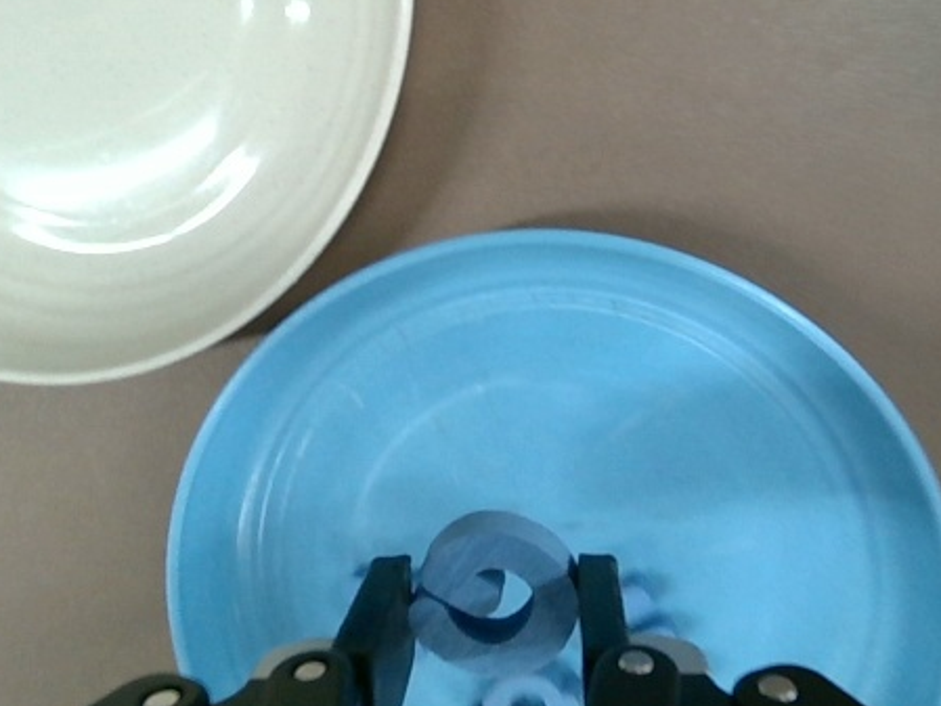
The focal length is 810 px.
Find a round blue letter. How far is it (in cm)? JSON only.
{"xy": [493, 591], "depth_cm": 15.1}
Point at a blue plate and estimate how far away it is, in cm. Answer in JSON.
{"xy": [751, 430], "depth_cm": 20.9}
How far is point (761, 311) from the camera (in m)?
0.18
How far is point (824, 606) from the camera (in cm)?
21.2
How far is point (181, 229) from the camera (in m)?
0.22
